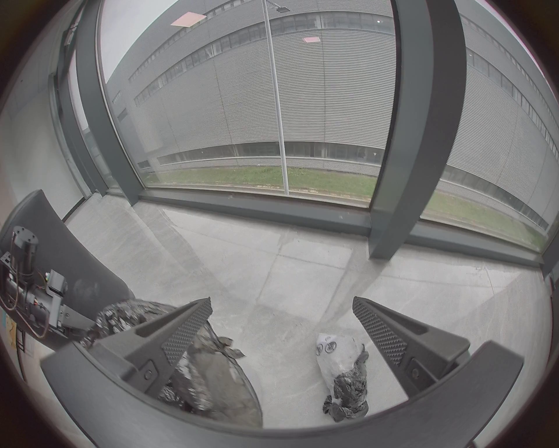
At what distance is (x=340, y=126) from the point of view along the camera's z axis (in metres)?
0.324

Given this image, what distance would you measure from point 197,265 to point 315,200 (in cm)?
45.5

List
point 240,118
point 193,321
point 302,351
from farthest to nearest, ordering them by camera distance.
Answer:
point 240,118 > point 302,351 > point 193,321

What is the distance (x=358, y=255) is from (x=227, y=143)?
1.808ft

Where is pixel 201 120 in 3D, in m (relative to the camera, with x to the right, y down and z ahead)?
(-0.268, -0.357, 0.418)

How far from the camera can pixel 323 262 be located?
1.353 feet

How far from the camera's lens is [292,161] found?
443mm

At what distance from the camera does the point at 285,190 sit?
53.1cm

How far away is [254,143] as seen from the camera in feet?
1.435

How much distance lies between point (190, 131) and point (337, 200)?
1.955 ft

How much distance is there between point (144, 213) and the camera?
2.339ft

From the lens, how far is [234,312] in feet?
1.103

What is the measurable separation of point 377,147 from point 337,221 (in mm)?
243

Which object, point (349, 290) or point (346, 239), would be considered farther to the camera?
point (346, 239)

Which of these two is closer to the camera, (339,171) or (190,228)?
(339,171)

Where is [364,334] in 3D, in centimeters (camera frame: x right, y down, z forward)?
(19.1, 24.6, 26.4)

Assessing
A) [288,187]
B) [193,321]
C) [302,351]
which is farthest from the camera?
[288,187]

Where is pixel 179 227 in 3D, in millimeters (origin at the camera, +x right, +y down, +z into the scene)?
(-432, 15, 583)

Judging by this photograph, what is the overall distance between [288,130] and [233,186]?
325 mm

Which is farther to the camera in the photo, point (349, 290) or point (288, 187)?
point (288, 187)

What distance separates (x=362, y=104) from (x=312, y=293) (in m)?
0.474

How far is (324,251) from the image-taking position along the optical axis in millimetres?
437

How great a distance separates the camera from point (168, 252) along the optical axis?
49.1 cm
